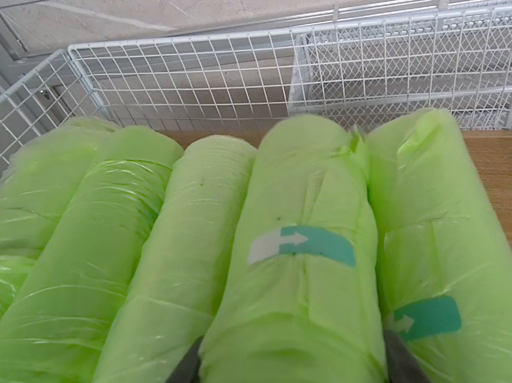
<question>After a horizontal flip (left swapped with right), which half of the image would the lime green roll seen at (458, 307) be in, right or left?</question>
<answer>left</answer>
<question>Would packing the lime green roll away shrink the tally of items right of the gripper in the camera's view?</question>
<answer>yes</answer>
